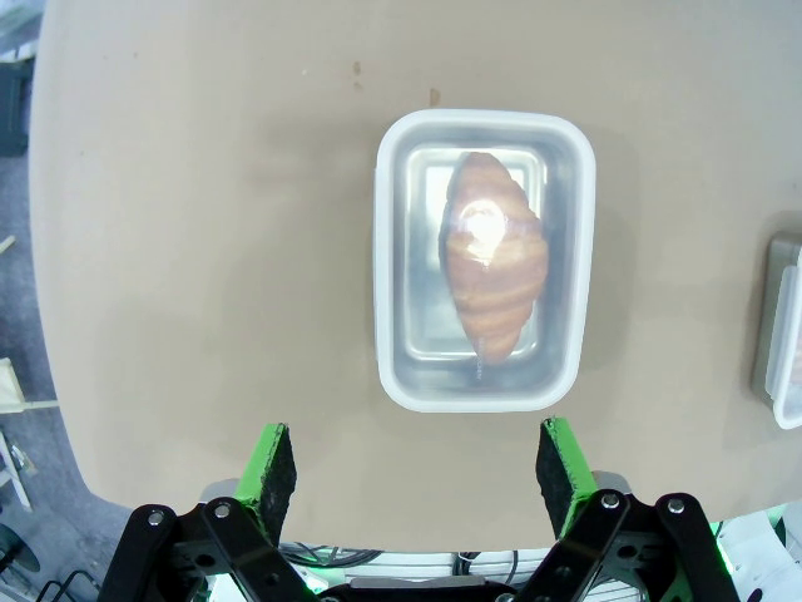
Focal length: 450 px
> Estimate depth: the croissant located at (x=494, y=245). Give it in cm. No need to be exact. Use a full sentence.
The camera sees the croissant located at (x=494, y=245) at a depth of 28 cm.
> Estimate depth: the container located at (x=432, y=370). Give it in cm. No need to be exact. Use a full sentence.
The camera sees the container located at (x=432, y=370) at a depth of 35 cm.
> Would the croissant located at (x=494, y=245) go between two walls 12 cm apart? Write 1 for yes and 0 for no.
1
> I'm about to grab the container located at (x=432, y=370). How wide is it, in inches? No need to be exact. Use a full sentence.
The width across the container located at (x=432, y=370) works out to 5 in.
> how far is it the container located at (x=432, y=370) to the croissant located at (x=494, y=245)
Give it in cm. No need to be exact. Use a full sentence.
A string stretched from the container located at (x=432, y=370) to the croissant located at (x=494, y=245) would measure 12 cm.
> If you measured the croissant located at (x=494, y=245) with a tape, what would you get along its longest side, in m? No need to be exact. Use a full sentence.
Tip to tip, the croissant located at (x=494, y=245) measures about 0.13 m.
